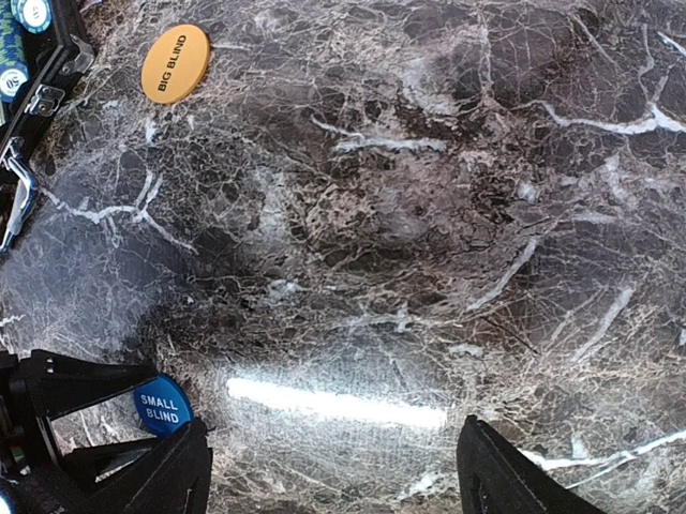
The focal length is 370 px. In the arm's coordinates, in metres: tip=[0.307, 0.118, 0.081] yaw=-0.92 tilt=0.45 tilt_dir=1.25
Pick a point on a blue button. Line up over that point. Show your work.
Blue button: at (163, 406)
Going straight down, the gripper lands at: (376, 360)
Error right in the image: about -0.130 m
Error up in the image: about -0.047 m
Image right, in the arm's axes = (cos(yaw), sin(yaw)) = (cos(-0.92), sin(-0.92)) = (0.606, -0.796)
Image up, in the arm's axes = (-sin(yaw), cos(yaw)) = (0.796, 0.606)
Move = error right * image right + error up * image up = -0.130 * (0.606, -0.796) + (-0.047) * (0.796, 0.606) = (-0.116, 0.075) m
Target = tip + move = (0.307, 0.118) + (-0.116, 0.075) = (0.191, 0.193) m
Distance to move = sqrt((-0.116)^2 + 0.075^2) = 0.138 m
Already lined up (within 0.02 m)? 0.138 >= 0.02, so no
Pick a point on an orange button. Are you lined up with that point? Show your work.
Orange button: at (175, 66)
Going straight down, the gripper lands at: (376, 360)
Error right in the image: about -0.108 m
Error up in the image: about 0.153 m
Image right, in the arm's axes = (cos(yaw), sin(yaw)) = (cos(-0.92), sin(-0.92)) = (0.606, -0.796)
Image up, in the arm's axes = (-sin(yaw), cos(yaw)) = (0.796, 0.606)
Move = error right * image right + error up * image up = -0.108 * (0.606, -0.796) + 0.153 * (0.796, 0.606) = (0.056, 0.179) m
Target = tip + move = (0.307, 0.118) + (0.056, 0.179) = (0.363, 0.297) m
Distance to move = sqrt(0.056^2 + 0.179^2) = 0.188 m
Lined up (within 0.02 m)? 0.188 >= 0.02, so no
